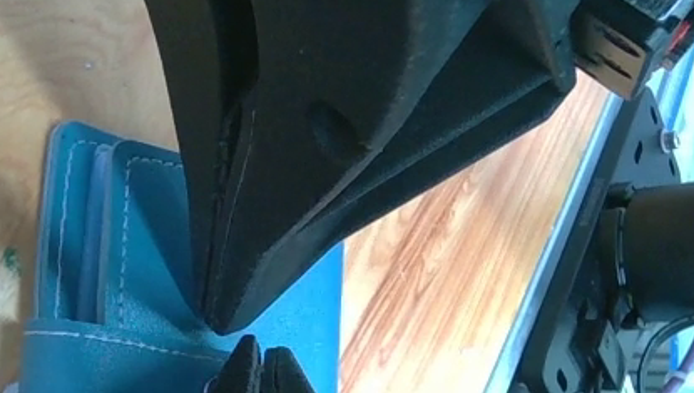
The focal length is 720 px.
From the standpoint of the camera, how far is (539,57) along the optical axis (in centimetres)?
10.8

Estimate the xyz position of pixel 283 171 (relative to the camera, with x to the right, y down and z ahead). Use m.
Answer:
(-0.009, -0.003, 0.096)

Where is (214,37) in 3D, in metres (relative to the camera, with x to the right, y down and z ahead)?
(-0.015, -0.018, 0.085)

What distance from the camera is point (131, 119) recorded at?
15.9 cm

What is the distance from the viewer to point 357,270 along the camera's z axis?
0.703ft

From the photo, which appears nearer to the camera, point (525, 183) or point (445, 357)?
point (445, 357)

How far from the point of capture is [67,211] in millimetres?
139

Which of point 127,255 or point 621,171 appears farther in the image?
point 621,171

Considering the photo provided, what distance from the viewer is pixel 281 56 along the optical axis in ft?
0.251

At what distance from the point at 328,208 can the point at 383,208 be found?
1.9 cm

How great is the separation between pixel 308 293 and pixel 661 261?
20.1 centimetres

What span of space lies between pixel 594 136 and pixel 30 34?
0.286m

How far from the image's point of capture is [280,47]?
7.6 centimetres

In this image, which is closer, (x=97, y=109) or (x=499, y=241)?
(x=97, y=109)

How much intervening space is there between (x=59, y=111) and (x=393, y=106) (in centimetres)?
9.9

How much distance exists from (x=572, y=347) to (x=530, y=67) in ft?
0.719

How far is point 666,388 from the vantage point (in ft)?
1.306

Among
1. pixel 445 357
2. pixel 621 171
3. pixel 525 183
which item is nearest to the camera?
pixel 445 357

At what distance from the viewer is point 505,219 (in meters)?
0.288

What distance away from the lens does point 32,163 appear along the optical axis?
14.0 centimetres

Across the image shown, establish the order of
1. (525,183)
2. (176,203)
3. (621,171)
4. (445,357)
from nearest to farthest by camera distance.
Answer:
(176,203)
(445,357)
(525,183)
(621,171)

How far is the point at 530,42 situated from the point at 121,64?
9.6cm

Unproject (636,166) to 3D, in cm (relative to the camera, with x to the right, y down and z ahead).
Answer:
(14.4, -1.4, 38.2)
